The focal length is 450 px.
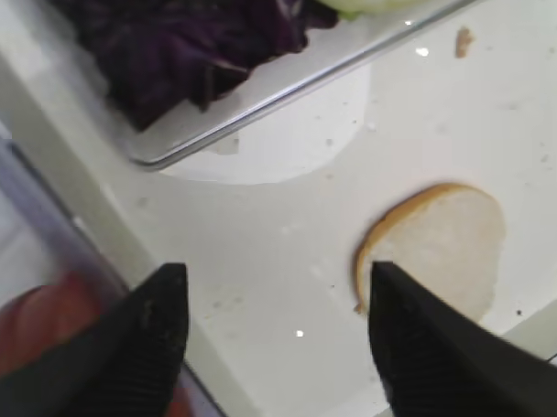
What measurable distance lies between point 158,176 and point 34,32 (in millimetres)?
64

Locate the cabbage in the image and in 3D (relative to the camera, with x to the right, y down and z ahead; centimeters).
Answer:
(185, 47), at (-3.0, -5.2, 14.3)

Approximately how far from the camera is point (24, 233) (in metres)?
0.173

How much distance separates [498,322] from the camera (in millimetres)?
285

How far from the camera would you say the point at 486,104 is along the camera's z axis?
0.218m

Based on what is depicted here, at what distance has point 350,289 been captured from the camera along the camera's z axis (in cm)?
23.5

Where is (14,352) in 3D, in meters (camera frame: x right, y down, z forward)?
(-0.076, 0.041, 0.132)

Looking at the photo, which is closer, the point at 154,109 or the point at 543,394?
the point at 543,394

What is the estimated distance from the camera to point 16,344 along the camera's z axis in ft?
0.435

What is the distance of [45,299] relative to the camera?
0.141 m

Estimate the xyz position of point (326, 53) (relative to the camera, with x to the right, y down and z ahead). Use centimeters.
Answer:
(2.0, -6.3, 18.1)

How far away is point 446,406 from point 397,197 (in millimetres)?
157

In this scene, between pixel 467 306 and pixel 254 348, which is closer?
pixel 254 348

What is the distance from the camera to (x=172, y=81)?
14.6 centimetres

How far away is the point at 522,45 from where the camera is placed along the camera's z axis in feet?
0.695

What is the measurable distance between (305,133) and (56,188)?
0.101 meters

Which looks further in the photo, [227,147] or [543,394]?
[227,147]

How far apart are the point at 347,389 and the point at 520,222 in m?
0.137
